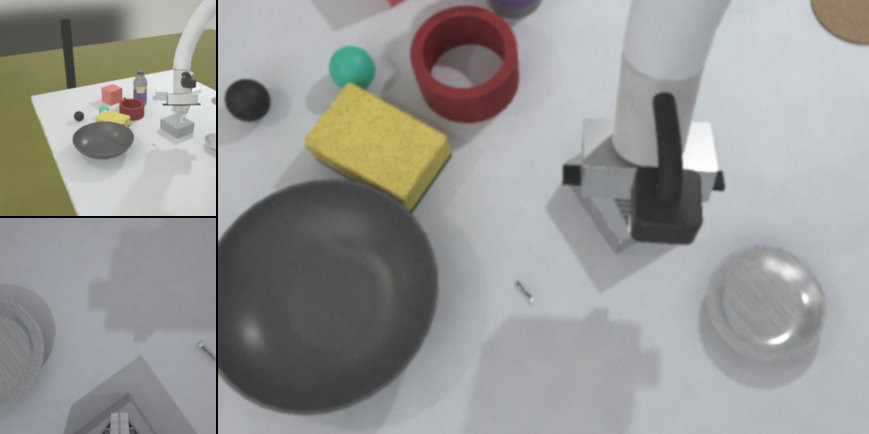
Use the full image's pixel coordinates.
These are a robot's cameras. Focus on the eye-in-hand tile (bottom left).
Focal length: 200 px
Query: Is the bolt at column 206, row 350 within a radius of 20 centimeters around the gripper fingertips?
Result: Yes
